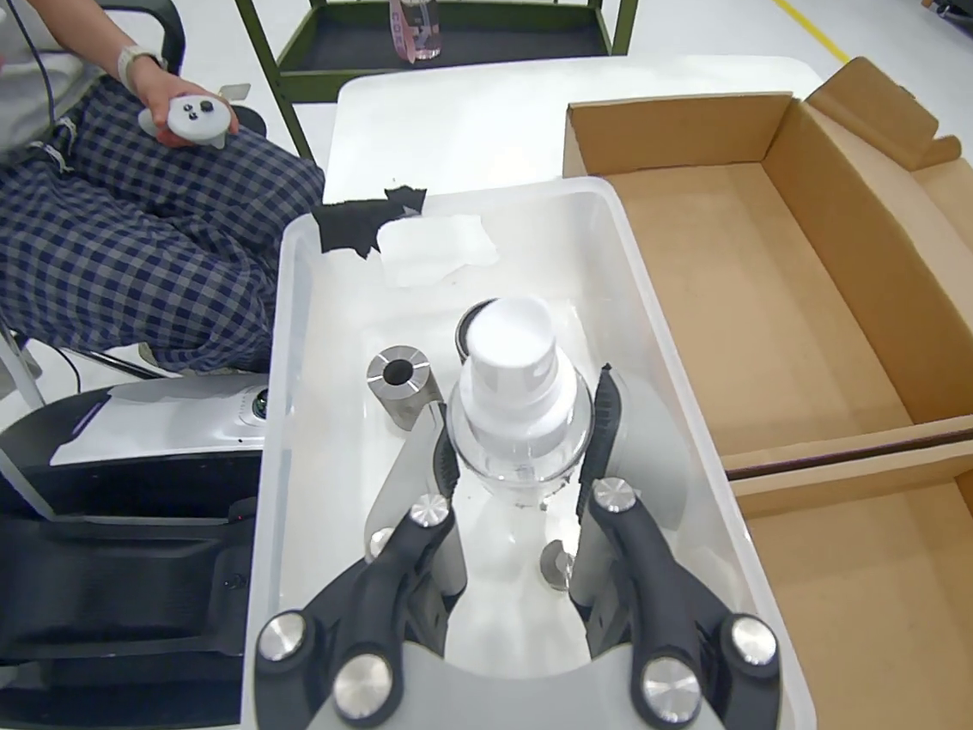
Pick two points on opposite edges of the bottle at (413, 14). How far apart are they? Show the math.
Real size ≈ 9.2 cm
Edges: (392, 16), (438, 12)
Size in the image = √((438 − 392)² + (16 − 12)²) = 46 px
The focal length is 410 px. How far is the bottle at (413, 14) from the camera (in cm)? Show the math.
Distance from the camera = focal length × real size / size in the image = 410 × 9.2 / 46 = 82.0 cm
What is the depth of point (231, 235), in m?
0.512
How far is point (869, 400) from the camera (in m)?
0.285
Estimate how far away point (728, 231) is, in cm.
35.7
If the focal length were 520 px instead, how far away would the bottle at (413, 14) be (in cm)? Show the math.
Distance from the camera = focal length × real size / size in the image = 520 × 9.2 / 46 = 104.0 cm
